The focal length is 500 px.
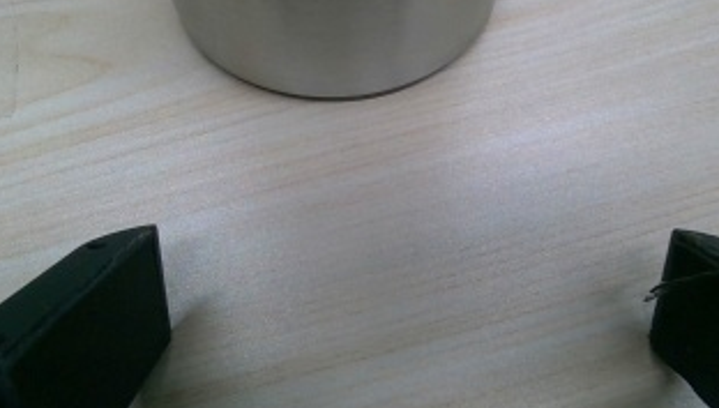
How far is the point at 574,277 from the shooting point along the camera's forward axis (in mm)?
102

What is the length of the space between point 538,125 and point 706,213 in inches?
1.61

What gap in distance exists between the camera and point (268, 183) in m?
0.11

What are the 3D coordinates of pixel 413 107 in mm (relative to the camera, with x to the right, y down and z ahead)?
(13, -24, 124)

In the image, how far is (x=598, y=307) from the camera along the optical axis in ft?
0.32

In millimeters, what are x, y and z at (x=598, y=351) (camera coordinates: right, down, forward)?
(46, 28, 95)

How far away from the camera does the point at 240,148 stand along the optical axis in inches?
4.69

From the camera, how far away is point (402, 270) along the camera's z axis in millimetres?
104

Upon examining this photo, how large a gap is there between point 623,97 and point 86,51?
139 millimetres

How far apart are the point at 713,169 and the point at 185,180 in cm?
12.1

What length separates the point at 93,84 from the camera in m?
0.13

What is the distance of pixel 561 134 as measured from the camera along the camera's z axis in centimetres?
11.9

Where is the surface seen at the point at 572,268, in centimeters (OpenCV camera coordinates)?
(4.4, 1.3, 10.3)

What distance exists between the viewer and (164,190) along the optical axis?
114mm

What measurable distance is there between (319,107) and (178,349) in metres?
0.07

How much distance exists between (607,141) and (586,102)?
1.2 cm

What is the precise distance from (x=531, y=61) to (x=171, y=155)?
93mm

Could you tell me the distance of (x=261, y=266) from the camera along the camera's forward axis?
0.343ft
